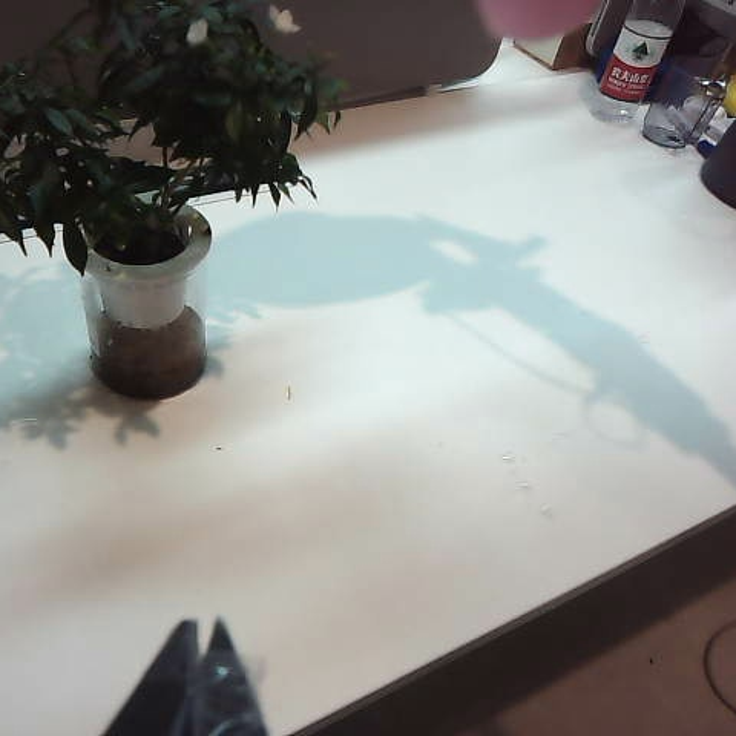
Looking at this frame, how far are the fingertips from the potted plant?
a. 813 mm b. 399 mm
b. 399 mm
